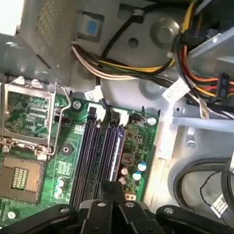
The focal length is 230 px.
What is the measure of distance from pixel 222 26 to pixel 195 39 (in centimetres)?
2.2

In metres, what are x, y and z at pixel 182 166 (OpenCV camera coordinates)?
(0.066, 0.051, 0.240)

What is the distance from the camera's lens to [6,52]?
103 millimetres

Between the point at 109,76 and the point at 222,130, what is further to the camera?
the point at 109,76

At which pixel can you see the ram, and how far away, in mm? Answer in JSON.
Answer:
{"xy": [111, 152], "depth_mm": 212}

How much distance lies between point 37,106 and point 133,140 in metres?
0.095

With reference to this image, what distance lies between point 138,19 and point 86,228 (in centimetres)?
19.8

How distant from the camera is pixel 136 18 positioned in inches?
8.92

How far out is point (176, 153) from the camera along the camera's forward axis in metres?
0.239

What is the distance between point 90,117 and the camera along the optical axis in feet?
0.656

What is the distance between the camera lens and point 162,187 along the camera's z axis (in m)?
0.238

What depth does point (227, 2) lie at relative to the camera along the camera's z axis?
0.142 m

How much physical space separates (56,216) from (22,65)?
0.087 meters

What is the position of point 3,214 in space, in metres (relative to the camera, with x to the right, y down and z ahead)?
(-0.110, 0.094, 0.207)

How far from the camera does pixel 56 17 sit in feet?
0.388

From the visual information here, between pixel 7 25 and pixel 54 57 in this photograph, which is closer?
pixel 7 25

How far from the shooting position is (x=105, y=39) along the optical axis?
224mm

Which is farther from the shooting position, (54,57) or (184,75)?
(184,75)
